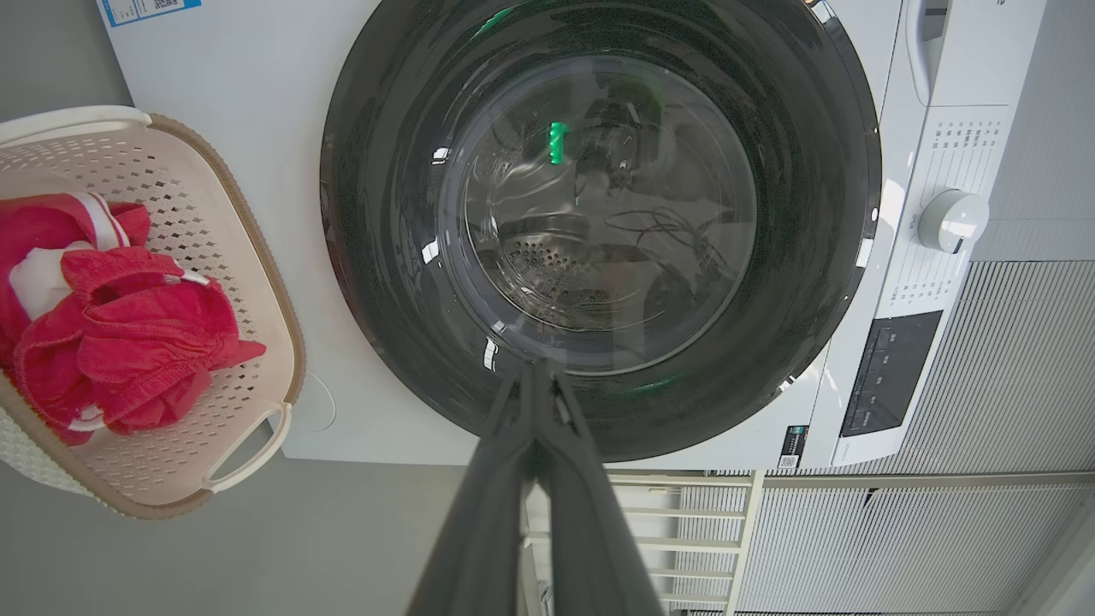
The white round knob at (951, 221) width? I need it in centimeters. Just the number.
4.3
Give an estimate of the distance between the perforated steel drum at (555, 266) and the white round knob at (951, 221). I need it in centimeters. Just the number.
33.2
